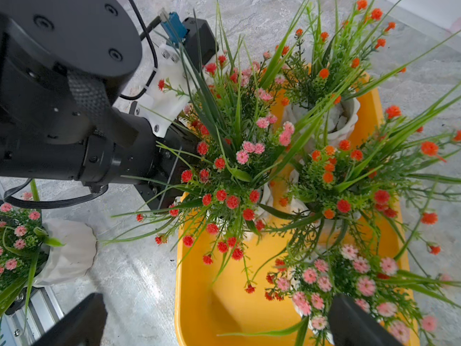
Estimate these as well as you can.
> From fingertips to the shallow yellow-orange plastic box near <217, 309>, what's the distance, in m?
0.274 m.
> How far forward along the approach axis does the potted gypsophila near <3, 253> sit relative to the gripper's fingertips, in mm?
147 mm.
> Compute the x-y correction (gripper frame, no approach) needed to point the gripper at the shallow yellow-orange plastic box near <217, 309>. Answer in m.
Left: 0.006 m, down: 0.225 m.
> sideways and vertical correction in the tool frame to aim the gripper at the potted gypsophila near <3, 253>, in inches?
Left: 10.2 in, down: 4.7 in.
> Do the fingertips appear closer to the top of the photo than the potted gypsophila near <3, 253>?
No.
